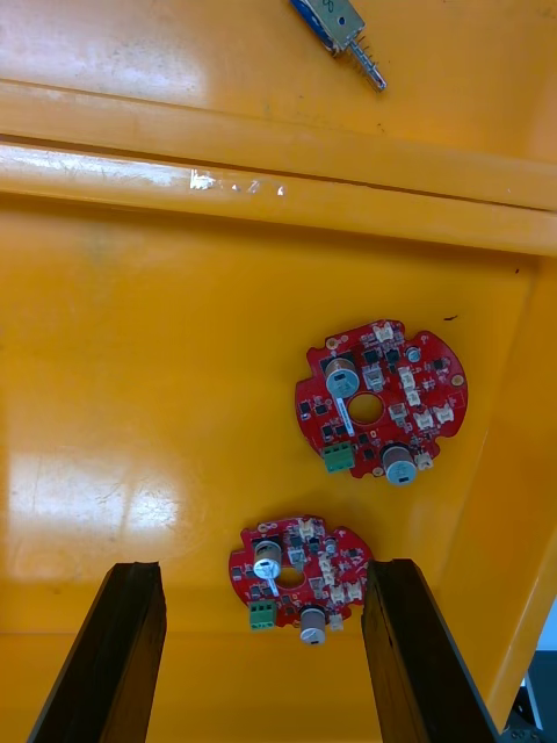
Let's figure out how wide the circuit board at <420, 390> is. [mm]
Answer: 92
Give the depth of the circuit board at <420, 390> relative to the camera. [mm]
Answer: 240
